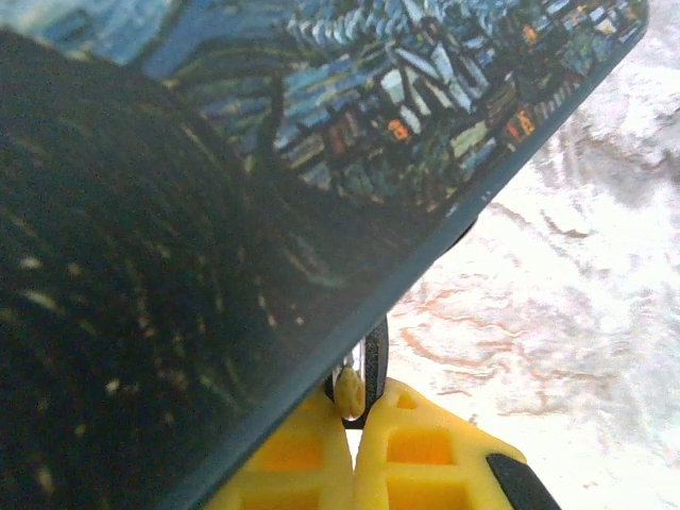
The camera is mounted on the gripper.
Which is farther away in this picture, the blue tin at 425,106 or the padlock at 372,372?
1. the padlock 2. the blue tin
1
From where the camera sits, does the spot at 473,251 lie nearer than the spot at 527,111?
1. No 2. Yes
1
What distance separates the spot at 488,252 from the camera?
1. 10.3 cm 2. 18.3 cm 3. 32.5 cm 4. 57.7 cm
2
Which is further into the scene, the spot at 641,207 or the spot at 431,151?
1. the spot at 641,207 2. the spot at 431,151
1
How far back from the lens is the spot at 466,121?
1. 4.4 cm 2. 6.4 cm
2
Judging from the image, how far is the blue tin at 425,106 from the padlock at 372,372?
1. 2.9 cm 2. 5.0 cm 3. 1.7 cm 4. 8.6 cm
2
In three-dimensional space, how far apart are the spot at 555,101 and the spot at 473,251?
1. 6.2 cm 2. 11.1 cm
2
